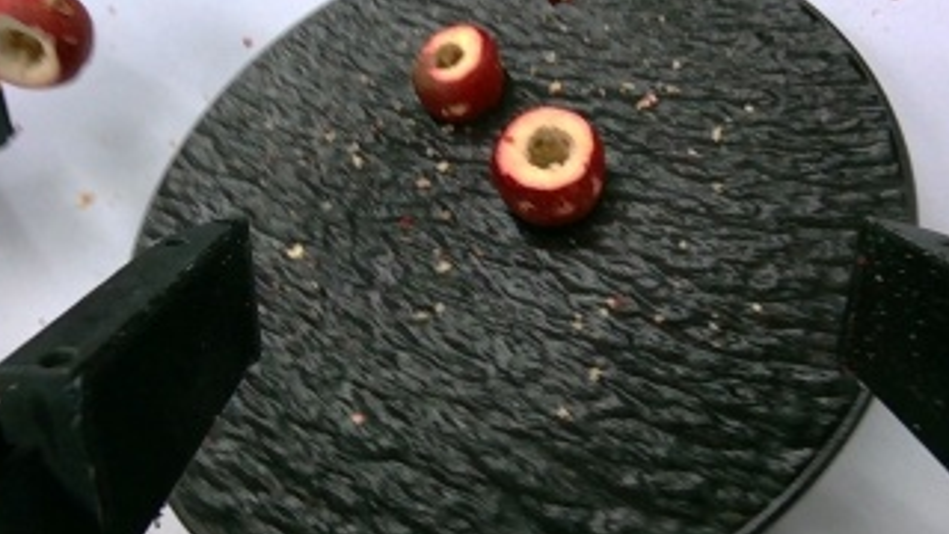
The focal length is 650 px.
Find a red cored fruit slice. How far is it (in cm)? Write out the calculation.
Pixel: (547, 170)
Edge pixels: (548, 108), (548, 223)
Apparent size = 223 - 108 = 115 px
Physical size ≈ 3.1 cm
Depth = focal length × physical size / apparent size = 650 × 3.1 / 115 = 17.5 cm
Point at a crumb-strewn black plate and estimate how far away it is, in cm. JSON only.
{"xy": [523, 387], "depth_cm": 15.0}
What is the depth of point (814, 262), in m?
0.14
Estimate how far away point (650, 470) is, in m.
0.13
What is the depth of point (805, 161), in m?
0.16
